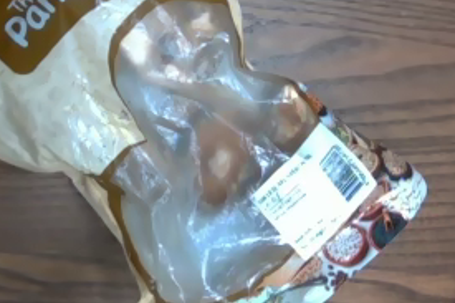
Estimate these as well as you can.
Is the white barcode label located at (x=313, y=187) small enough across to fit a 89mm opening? Yes.
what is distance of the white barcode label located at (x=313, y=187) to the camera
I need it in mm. 231mm.
